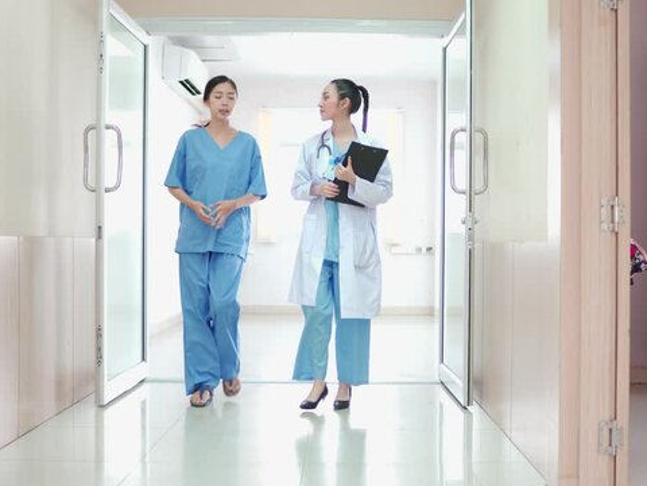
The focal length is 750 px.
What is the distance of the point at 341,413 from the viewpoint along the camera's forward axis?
10.5 ft

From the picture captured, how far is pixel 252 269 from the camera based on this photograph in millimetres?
7916

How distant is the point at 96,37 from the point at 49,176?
35.9 inches

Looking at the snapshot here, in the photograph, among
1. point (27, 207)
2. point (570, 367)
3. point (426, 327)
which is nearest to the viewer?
point (570, 367)

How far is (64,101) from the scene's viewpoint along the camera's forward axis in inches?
128

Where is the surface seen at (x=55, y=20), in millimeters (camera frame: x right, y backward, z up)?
(-1106, -3149, 919)

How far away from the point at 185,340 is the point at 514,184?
1608mm

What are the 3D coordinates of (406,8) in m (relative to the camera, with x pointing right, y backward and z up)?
(0.42, -3.73, 1.18)

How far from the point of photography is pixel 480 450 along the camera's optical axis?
2577 mm

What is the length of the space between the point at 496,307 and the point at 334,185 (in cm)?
86

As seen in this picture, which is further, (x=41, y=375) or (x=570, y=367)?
(x=41, y=375)

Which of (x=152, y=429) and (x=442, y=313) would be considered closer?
(x=152, y=429)

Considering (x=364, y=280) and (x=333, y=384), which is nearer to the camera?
(x=364, y=280)

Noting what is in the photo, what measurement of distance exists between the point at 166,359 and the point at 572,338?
3.26 meters

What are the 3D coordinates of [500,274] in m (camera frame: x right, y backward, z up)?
(0.69, -2.89, -0.12)

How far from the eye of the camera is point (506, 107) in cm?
285

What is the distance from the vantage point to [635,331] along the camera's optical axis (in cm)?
393

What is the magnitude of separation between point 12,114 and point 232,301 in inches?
46.6

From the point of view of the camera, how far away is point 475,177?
128 inches

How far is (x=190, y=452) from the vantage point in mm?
2548

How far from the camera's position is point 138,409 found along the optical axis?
3270 millimetres

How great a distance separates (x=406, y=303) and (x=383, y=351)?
109 inches

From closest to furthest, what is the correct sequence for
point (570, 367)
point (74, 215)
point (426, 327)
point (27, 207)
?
point (570, 367) < point (27, 207) < point (74, 215) < point (426, 327)
